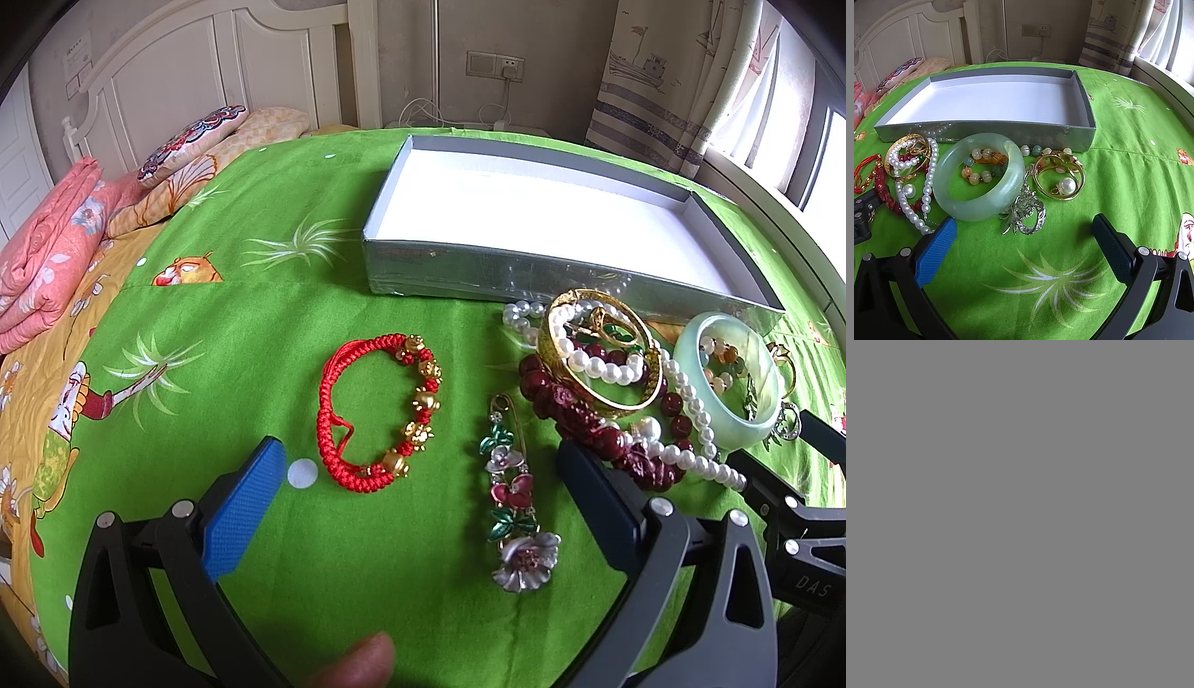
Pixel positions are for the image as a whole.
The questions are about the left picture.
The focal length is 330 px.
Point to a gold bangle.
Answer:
(601, 392)

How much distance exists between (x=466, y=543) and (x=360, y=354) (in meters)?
0.087

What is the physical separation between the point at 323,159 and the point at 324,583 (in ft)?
1.117

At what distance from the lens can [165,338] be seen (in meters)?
0.148

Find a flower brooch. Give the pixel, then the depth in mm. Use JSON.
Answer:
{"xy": [514, 508], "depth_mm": 97}

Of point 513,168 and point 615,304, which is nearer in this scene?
point 615,304

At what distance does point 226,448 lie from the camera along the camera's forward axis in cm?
11.5

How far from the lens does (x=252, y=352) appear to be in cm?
14.3

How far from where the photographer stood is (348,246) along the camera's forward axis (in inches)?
7.43

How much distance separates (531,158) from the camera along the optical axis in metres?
0.242

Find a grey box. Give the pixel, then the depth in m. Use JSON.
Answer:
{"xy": [465, 267], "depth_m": 0.142}

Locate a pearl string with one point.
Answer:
(693, 408)

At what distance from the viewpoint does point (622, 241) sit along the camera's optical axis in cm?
19.8

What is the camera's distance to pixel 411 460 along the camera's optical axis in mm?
115

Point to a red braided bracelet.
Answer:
(331,418)

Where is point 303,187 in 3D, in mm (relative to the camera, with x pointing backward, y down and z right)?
(-244, -139, -102)

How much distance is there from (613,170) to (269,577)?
1.225ft

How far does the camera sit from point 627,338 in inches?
5.08

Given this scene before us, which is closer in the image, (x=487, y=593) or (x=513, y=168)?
(x=487, y=593)

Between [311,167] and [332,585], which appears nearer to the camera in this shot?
[332,585]

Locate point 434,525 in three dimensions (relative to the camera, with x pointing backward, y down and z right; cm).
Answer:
(-10.0, 6.1, 0.4)

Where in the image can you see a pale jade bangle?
(740, 418)

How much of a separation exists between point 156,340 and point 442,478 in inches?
6.95
